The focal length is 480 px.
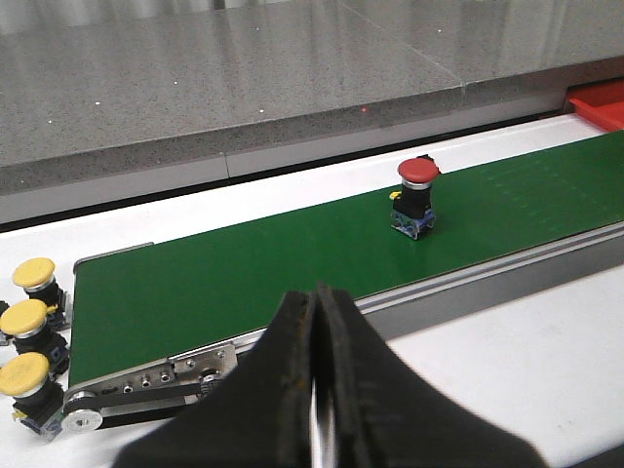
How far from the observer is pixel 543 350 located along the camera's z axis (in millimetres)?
460

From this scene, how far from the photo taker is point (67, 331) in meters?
0.505

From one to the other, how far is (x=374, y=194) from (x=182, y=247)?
22.1 cm

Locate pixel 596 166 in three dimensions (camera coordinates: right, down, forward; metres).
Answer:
(0.345, -0.059, 0.591)

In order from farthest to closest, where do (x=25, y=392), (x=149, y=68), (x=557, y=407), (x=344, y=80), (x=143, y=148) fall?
(x=149, y=68)
(x=344, y=80)
(x=143, y=148)
(x=557, y=407)
(x=25, y=392)

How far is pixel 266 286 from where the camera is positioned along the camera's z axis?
1.466 feet

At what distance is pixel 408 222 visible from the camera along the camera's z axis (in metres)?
0.485

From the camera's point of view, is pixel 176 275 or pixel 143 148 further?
pixel 143 148

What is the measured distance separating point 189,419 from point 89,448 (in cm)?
41.8

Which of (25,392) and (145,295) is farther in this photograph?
(145,295)

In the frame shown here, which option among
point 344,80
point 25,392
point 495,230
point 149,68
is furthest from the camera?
point 149,68

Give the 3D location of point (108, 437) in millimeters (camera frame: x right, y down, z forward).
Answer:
(-173, 189, 411)

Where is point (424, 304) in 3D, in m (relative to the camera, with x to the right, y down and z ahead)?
(0.107, 0.087, 0.462)

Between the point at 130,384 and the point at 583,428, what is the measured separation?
0.368 metres

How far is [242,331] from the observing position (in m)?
0.405

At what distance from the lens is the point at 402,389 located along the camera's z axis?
0.229 feet

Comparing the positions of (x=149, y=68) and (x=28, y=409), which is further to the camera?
(x=149, y=68)

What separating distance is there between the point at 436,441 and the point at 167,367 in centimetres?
36.9

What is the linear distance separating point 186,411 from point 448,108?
0.749 m

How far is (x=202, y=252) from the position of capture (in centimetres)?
48.9

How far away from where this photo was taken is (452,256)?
0.466 meters

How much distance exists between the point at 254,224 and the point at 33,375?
0.786 feet

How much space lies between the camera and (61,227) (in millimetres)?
647
